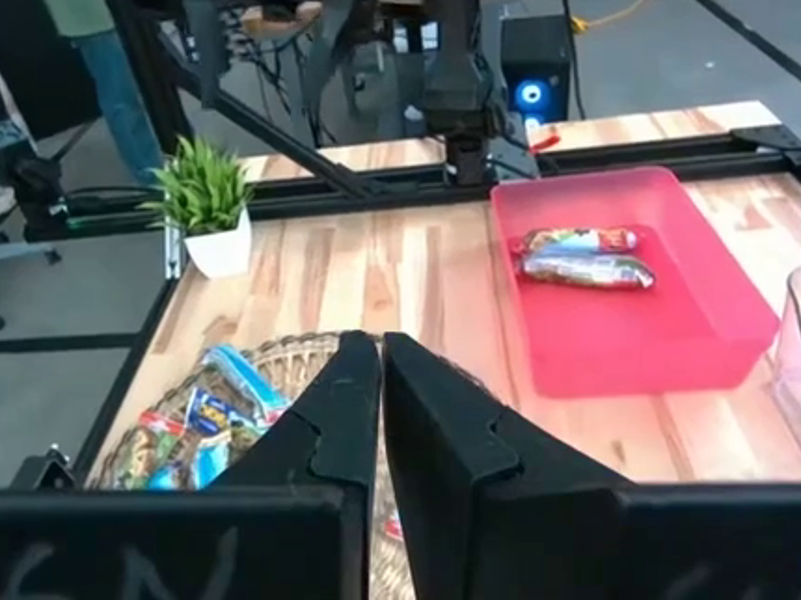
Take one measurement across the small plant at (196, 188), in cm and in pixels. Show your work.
Physical size ≈ 10.4 cm
Edge pixels: (156, 169), (242, 210)
Size in pixels = sqrt((242 - 156)^2 + (210 - 169)^2) = 95 px
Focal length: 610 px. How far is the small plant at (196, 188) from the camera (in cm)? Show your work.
Distance = focal length * physical size / size in pixels = 610 * 10.4 / 95 = 66.8 cm
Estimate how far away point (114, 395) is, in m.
0.605
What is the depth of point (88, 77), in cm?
321.3
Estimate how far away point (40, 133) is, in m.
3.191
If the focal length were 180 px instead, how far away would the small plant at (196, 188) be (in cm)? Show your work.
Distance = focal length * physical size / size in pixels = 180 * 10.4 / 95 = 19.7 cm
